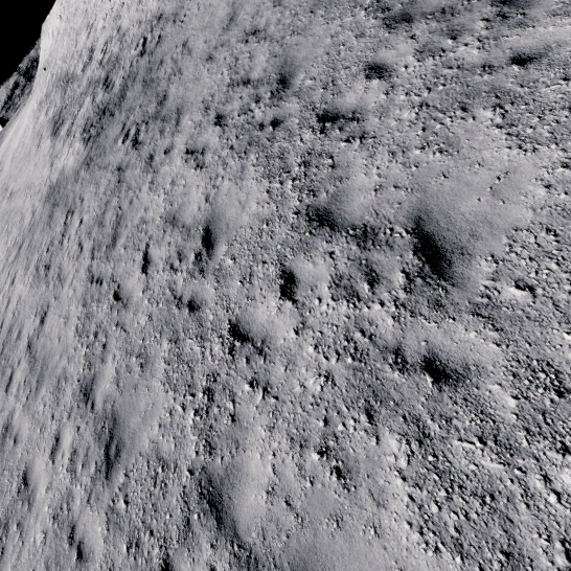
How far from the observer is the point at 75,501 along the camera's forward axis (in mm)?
5321

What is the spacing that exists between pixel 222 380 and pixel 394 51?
6.11 m

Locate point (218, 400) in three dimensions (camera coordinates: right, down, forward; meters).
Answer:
(-0.97, 1.64, 4.65)

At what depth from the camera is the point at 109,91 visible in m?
17.1

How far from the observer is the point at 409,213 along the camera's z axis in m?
4.36

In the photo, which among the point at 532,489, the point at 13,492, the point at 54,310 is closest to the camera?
the point at 532,489

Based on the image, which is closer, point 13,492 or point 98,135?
point 13,492

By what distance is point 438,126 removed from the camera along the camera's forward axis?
4.74 m

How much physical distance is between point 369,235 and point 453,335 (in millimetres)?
1698

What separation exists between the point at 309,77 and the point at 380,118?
254cm

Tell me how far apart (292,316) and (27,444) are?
6964mm

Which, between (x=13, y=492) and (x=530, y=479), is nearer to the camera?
(x=530, y=479)

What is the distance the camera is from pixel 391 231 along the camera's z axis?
4.38 metres

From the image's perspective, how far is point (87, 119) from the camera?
1742cm

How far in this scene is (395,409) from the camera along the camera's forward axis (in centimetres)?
340

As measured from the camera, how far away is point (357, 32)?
6.86 metres

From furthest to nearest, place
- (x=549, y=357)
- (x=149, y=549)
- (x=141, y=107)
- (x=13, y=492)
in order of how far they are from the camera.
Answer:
(x=141, y=107)
(x=13, y=492)
(x=149, y=549)
(x=549, y=357)

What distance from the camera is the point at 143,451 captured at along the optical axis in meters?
4.99

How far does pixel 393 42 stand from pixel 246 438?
6.85m

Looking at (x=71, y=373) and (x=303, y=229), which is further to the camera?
(x=71, y=373)

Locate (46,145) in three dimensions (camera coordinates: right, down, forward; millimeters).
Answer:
(-15578, -9036, 21606)

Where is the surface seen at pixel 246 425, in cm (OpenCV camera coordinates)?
(-51, 182, 423)

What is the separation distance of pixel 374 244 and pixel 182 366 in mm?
3526
